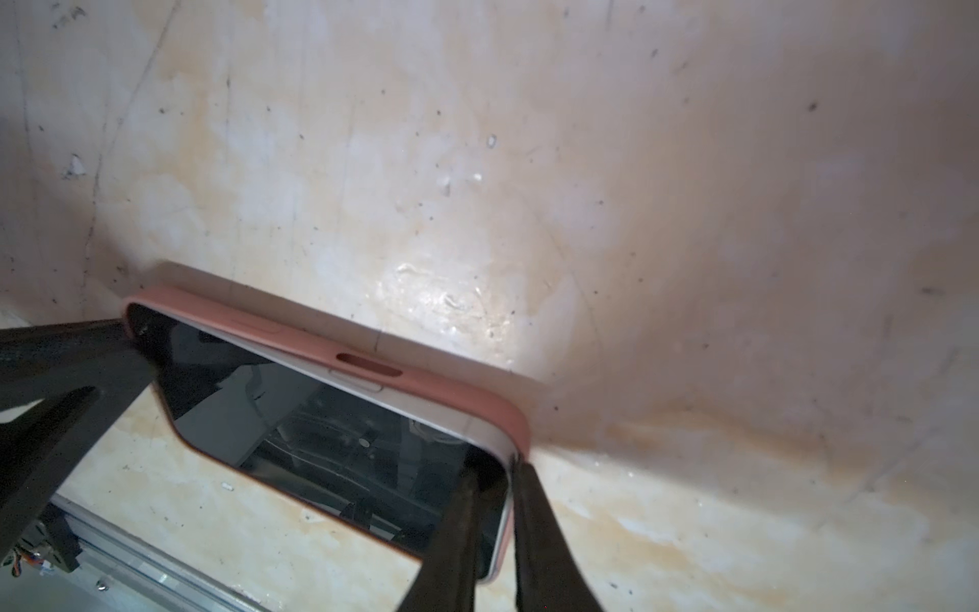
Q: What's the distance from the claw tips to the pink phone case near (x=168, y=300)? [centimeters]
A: 12.3 cm
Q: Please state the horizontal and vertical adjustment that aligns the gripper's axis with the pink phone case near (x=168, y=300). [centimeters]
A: left by 11.0 cm, up by 3.5 cm
